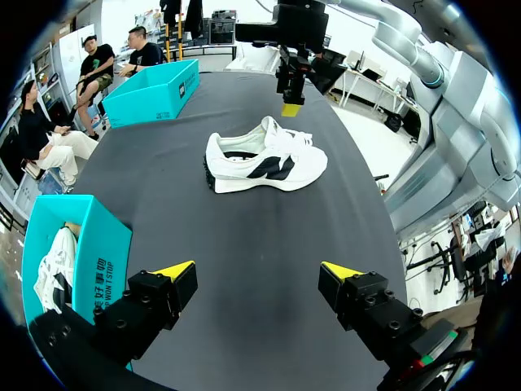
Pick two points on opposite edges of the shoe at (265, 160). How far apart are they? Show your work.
Physical size ≈ 14.3 cm
Edges: (264, 117), (267, 185)
Size in the image = √((267 - 264)² + (185 - 117)²) = 68 px
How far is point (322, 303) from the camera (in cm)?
26.6
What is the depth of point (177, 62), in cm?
55.2
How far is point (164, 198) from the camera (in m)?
0.337
